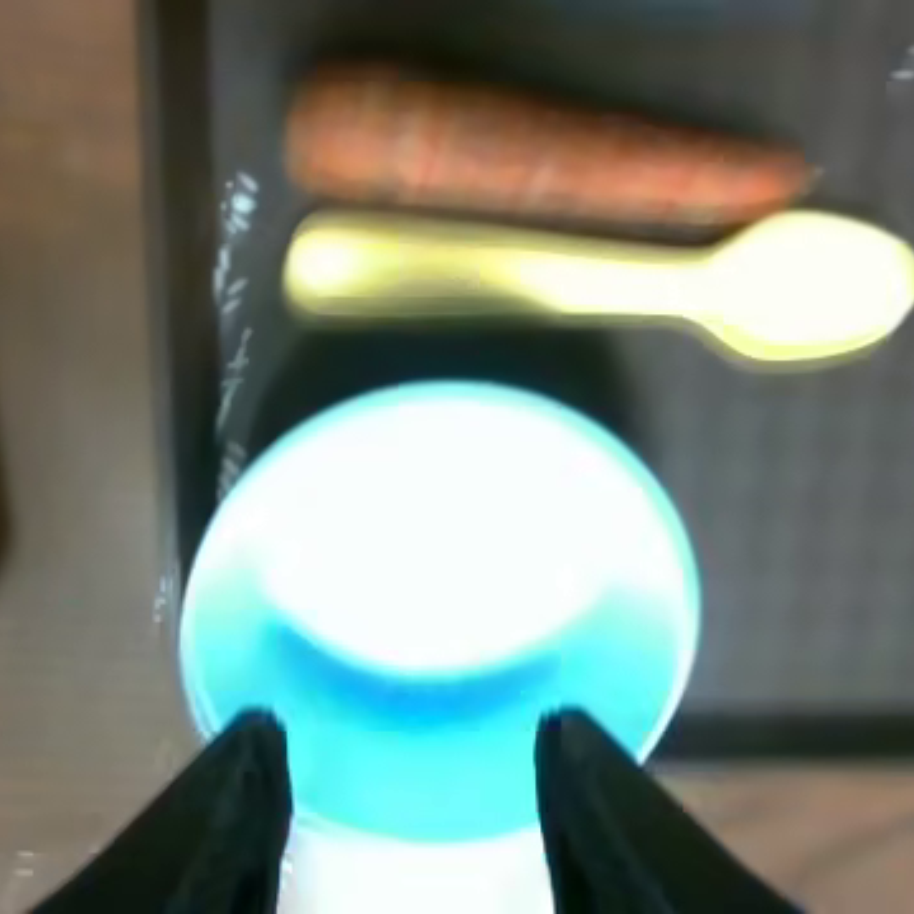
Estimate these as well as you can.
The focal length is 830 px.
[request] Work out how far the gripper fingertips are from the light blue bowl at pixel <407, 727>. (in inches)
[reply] Looks like 5.6 in.
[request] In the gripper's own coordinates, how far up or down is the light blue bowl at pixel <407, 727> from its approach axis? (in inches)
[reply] The gripper should go 3.8 in down.
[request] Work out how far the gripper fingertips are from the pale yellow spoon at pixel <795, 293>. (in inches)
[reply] Looks like 6.8 in.
